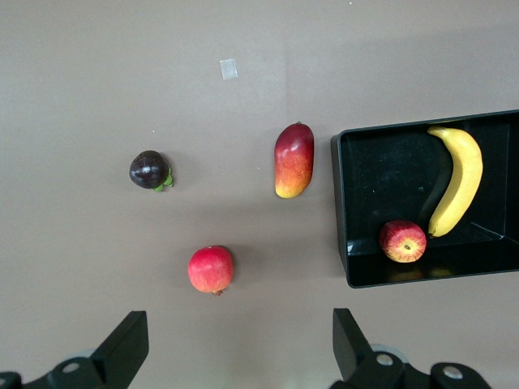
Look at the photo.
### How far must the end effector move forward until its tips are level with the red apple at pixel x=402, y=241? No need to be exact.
34 centimeters.

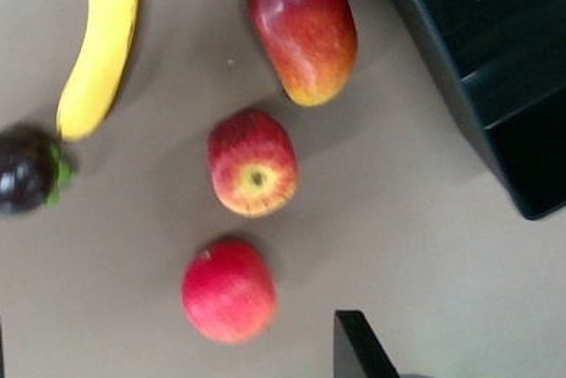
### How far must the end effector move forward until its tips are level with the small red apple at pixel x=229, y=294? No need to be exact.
26 centimeters.

